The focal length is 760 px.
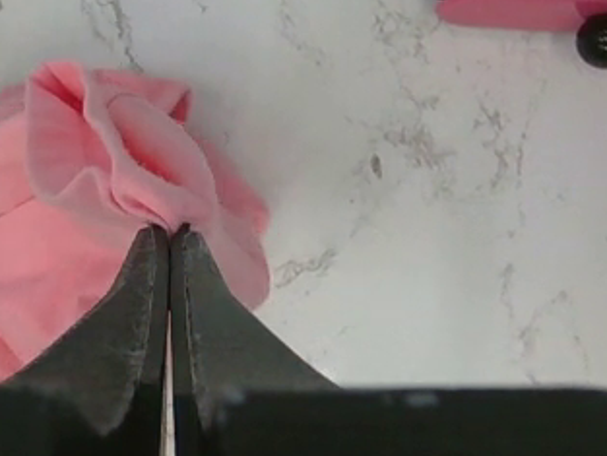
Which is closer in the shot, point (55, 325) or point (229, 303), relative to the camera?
point (229, 303)

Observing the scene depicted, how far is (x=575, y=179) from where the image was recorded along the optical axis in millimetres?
455

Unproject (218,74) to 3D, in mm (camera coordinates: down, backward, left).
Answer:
(-91, -442, 51)

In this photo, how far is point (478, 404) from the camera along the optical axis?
0.120 ft

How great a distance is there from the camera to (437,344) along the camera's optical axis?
17.37 inches

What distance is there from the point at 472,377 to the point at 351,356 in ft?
0.214

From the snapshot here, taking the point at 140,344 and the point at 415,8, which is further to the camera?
the point at 415,8

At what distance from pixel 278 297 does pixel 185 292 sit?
0.327 meters

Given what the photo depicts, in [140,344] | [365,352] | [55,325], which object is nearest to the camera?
[140,344]

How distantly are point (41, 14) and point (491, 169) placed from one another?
28.1cm

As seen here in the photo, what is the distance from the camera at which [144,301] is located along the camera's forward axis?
10.4 centimetres

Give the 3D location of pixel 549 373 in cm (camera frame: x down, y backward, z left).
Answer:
(7.7, -44.5, -13.0)

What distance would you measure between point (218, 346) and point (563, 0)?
1.219 feet

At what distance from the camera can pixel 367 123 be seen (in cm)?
44.8

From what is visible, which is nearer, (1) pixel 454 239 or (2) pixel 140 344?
(2) pixel 140 344

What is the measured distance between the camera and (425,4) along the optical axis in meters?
0.456

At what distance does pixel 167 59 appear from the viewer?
441 mm

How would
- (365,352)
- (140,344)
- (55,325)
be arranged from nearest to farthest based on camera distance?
1. (140,344)
2. (55,325)
3. (365,352)

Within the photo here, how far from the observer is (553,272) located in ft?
1.475

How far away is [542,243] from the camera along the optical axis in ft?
1.478

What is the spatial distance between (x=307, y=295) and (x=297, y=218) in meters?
0.044

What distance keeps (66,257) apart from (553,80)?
0.967 feet

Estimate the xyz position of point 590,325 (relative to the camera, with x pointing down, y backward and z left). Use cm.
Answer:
(5.1, -44.9, -15.3)
